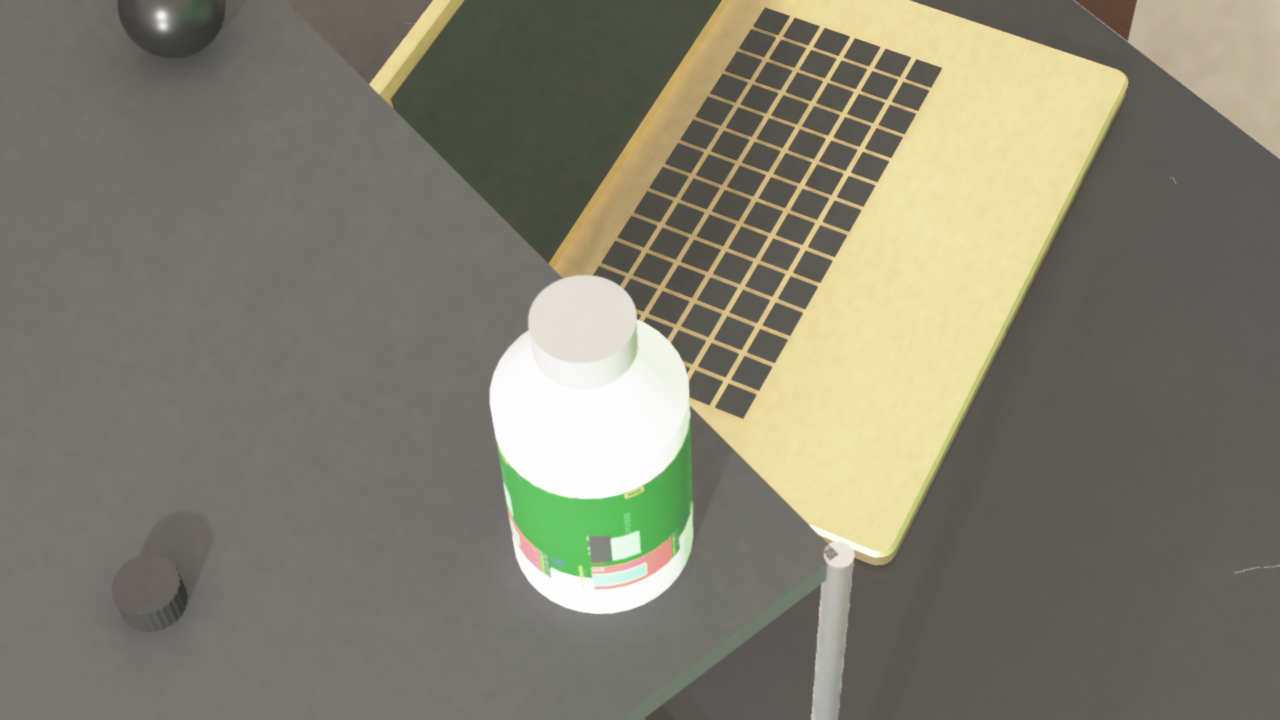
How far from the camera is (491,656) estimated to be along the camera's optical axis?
2.162 ft

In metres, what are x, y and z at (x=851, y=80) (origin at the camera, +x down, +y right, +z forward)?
(-0.158, 0.120, 1.201)

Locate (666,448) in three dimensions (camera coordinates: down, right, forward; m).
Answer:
(0.025, 0.008, 0.606)

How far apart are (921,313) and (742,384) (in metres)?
0.104

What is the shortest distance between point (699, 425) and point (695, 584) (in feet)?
0.196

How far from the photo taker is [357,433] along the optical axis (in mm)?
708

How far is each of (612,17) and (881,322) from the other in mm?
212

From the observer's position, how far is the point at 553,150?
1.092 metres

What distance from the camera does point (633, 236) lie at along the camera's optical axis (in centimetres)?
114.3

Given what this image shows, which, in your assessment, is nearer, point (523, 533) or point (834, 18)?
point (523, 533)

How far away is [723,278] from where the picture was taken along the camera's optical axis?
3.696 ft

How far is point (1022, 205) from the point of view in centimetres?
114.7

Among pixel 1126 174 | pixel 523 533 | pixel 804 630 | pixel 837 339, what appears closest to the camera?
pixel 523 533

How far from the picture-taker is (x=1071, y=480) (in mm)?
1063

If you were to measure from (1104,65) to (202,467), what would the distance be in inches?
26.64

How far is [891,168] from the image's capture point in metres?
1.165

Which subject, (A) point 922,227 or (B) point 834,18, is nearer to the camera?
(A) point 922,227

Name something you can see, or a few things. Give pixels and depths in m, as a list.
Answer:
- cap [149, 593]: 0.662 m
- bottle [595, 449]: 0.596 m
